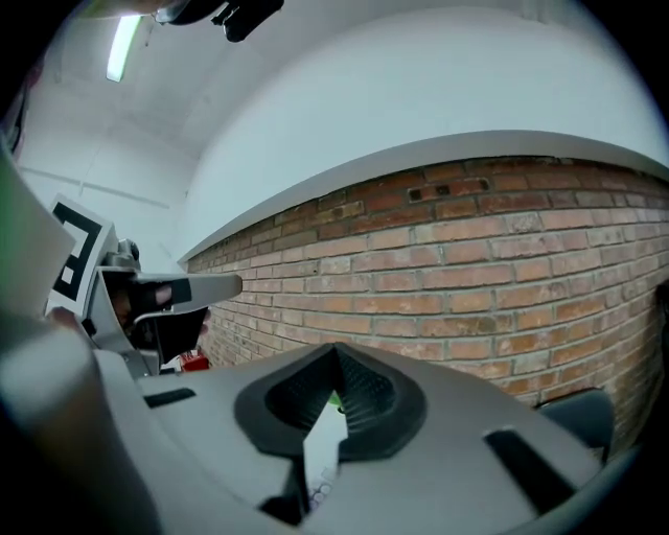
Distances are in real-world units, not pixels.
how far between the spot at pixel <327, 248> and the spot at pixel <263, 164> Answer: 16.4 inches.
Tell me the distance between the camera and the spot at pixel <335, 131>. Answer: 14.2 inches.
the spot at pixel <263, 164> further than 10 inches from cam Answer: Yes.
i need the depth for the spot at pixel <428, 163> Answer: 12.7 inches.
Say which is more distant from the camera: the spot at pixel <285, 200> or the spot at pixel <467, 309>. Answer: The spot at pixel <285, 200>.
